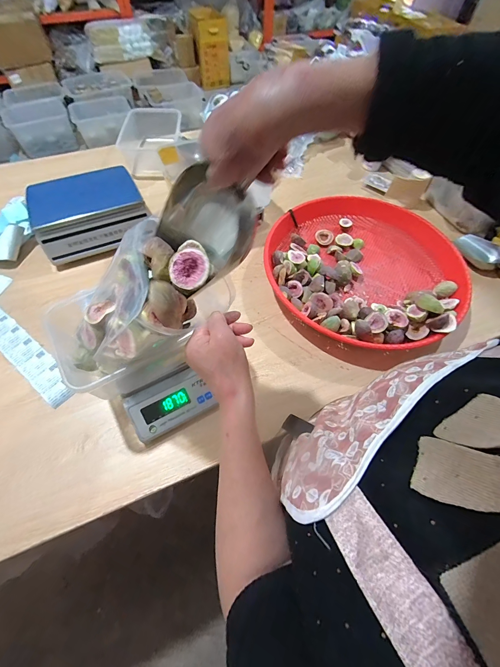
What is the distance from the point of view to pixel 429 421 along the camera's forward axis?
199 mm

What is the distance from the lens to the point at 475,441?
16.4cm

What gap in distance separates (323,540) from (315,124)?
0.294m

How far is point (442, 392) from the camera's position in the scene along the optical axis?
0.688 feet

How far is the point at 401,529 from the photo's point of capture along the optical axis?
15.7 centimetres

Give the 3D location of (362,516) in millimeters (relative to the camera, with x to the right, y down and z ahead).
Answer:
(70, 114, 178)

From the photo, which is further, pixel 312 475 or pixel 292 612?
pixel 312 475

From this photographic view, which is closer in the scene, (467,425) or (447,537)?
(447,537)

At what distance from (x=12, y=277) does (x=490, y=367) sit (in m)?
0.958

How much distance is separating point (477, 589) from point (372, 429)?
110 millimetres

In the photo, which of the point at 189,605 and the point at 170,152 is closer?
the point at 170,152

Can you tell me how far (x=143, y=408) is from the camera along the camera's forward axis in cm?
53.1

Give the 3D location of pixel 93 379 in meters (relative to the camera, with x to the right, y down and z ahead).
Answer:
(-0.267, 0.078, 0.488)

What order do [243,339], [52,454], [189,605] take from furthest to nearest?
1. [189,605]
2. [52,454]
3. [243,339]

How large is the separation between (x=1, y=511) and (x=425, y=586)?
63.6cm

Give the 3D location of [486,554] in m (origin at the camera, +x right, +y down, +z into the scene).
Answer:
(0.103, 0.096, 0.124)

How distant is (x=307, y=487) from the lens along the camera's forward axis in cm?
22.7

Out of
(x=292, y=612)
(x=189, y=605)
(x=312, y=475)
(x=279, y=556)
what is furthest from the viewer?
(x=189, y=605)

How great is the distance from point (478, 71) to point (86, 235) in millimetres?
789

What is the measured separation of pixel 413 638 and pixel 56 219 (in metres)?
0.920

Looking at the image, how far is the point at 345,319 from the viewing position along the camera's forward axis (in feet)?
2.162

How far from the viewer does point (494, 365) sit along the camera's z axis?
0.679ft

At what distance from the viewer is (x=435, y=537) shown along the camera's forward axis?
142mm
